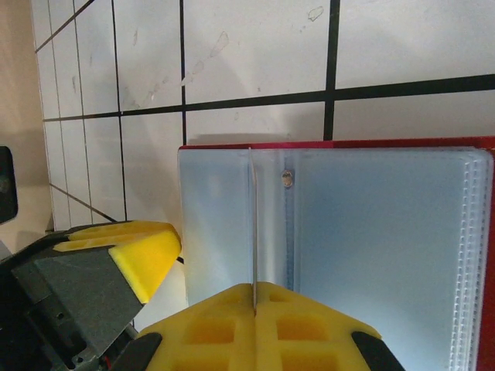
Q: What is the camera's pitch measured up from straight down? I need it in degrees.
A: 47
